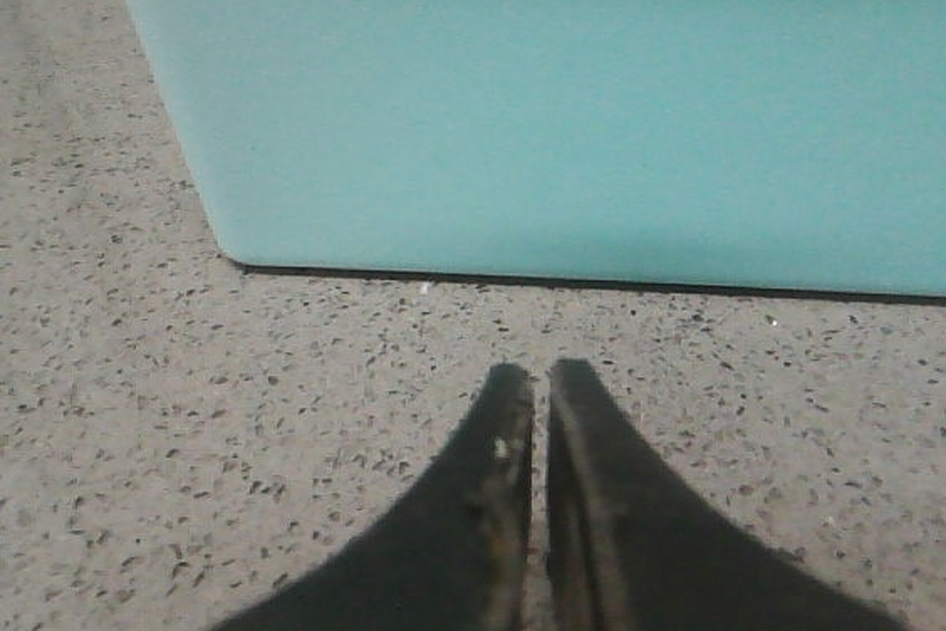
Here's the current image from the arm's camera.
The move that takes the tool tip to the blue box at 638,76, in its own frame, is 2 cm to the right, 4 cm up and 7 cm forward.
